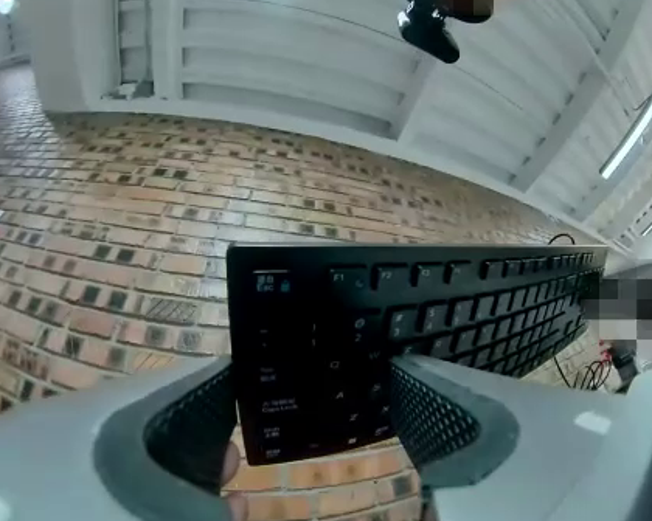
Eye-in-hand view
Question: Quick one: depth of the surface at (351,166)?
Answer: 103.4 centimeters

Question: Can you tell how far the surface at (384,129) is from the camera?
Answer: 158.1 centimeters

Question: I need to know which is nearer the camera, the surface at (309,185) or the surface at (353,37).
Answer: the surface at (309,185)

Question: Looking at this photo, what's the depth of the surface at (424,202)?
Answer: 103.1 centimeters

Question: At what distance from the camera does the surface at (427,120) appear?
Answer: 151.3 centimeters

